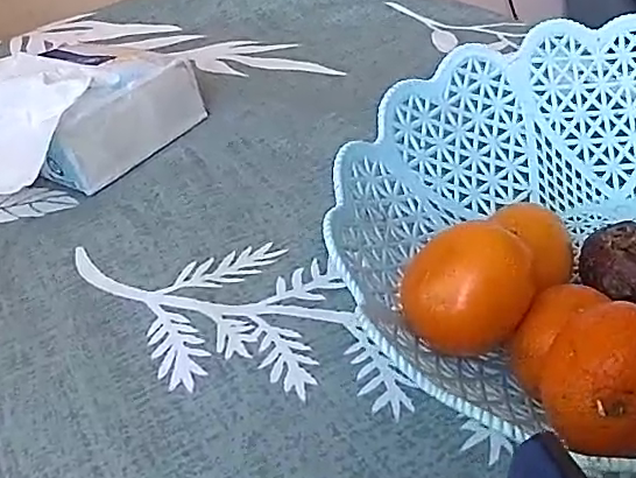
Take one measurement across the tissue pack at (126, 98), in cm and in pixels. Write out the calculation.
Physical size ~ 6.4 cm
Edge pixels: (123, 174), (129, 54)
Size in pixels = sqrt((129 - 123)**2 + (174 - 54)**2) = 120 px
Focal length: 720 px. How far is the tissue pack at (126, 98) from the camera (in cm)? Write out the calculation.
Distance from the camera = focal length * physical size / size in pixels = 720 * 6.4 / 120 = 38.4 cm
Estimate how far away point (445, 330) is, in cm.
19.5
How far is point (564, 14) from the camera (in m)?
1.524
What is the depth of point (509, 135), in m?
0.279
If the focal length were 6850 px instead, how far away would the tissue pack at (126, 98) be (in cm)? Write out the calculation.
Distance from the camera = focal length * physical size / size in pixels = 6850 * 6.4 / 120 = 365.3 cm
